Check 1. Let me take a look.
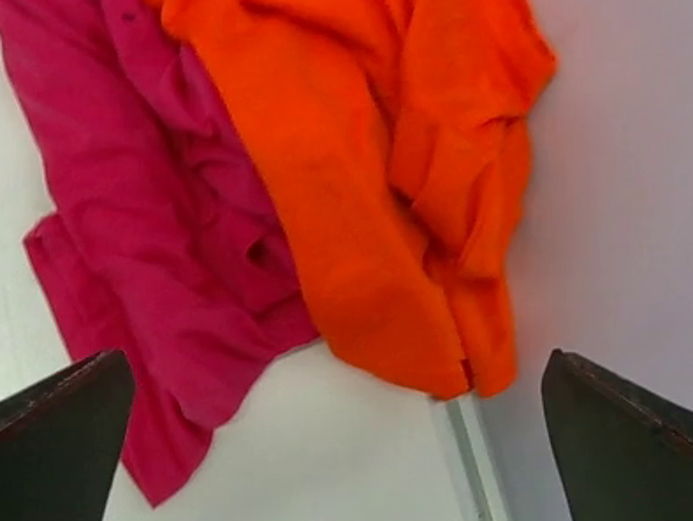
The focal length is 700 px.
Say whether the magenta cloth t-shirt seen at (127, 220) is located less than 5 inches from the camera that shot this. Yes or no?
no
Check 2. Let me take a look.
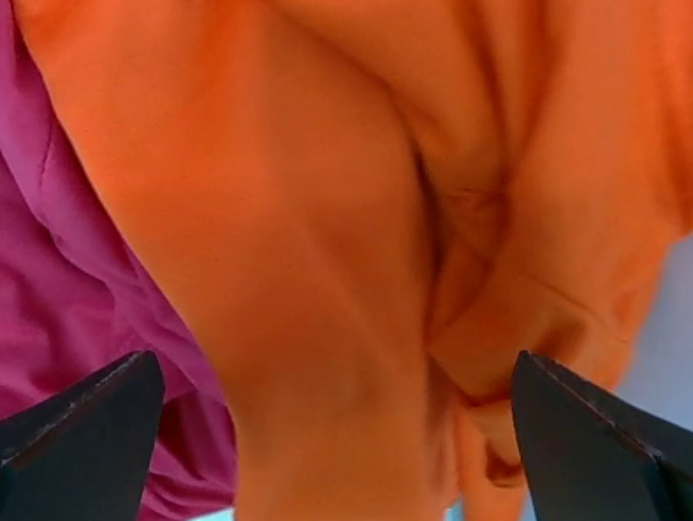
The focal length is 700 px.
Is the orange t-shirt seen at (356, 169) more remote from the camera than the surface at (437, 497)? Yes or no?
no
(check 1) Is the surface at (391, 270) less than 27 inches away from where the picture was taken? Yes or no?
yes
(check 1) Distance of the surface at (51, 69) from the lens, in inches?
13.4 inches
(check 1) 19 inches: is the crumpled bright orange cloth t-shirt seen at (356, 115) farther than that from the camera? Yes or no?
no
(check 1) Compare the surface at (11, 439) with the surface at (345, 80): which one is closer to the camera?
the surface at (11, 439)
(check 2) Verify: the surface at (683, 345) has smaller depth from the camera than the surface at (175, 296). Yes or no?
no
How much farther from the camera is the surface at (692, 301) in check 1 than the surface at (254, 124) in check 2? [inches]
5.8 inches
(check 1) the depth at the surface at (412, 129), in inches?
13.1 inches
